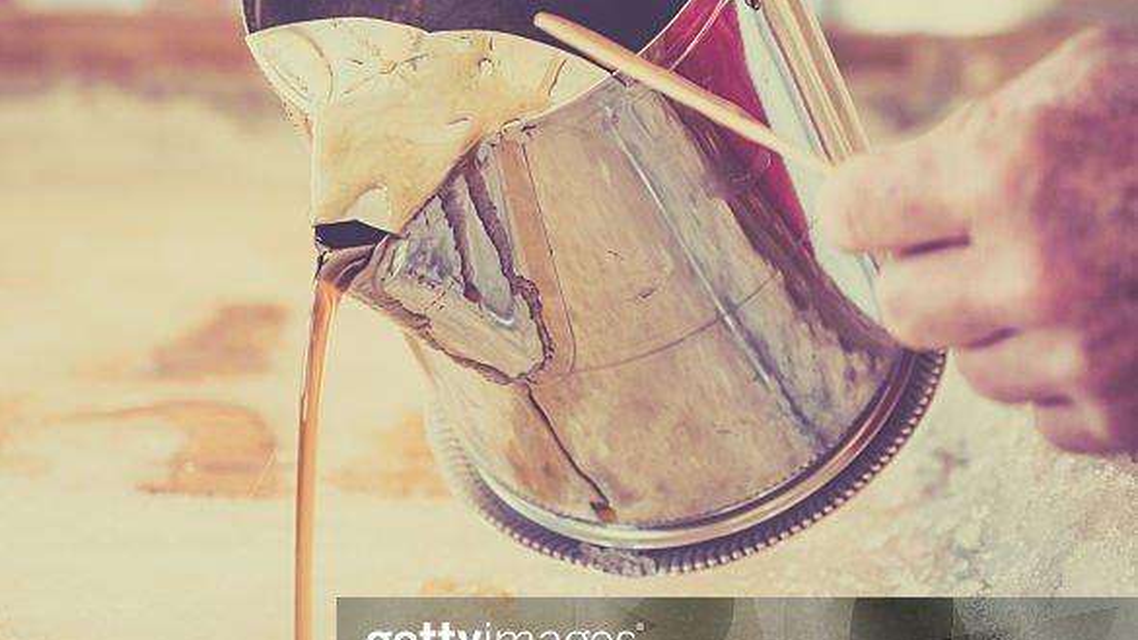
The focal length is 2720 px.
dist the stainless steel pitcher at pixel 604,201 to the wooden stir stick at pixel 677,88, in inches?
1.3in.
